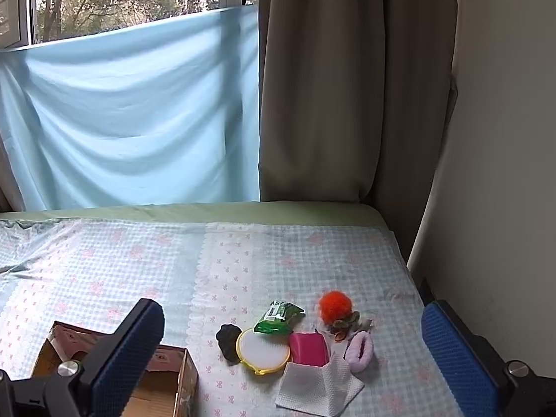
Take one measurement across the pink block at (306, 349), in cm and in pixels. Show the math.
Physical size ≈ 7.2 cm
Edge pixels: (290, 351), (328, 347)
Size in the image = √((328 − 290)² + (351 − 347)²) = 38 px
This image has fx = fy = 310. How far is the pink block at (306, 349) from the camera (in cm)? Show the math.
Distance = focal length × physical size / size in the image = 310 × 7.2 / 38 = 58.7 cm
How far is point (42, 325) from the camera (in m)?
0.558
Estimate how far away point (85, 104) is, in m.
0.953
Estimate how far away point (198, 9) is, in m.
0.844
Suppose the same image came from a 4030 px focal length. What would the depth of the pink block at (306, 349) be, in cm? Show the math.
Distance = focal length × physical size / size in the image = 4030 × 7.2 / 38 = 763.6 cm
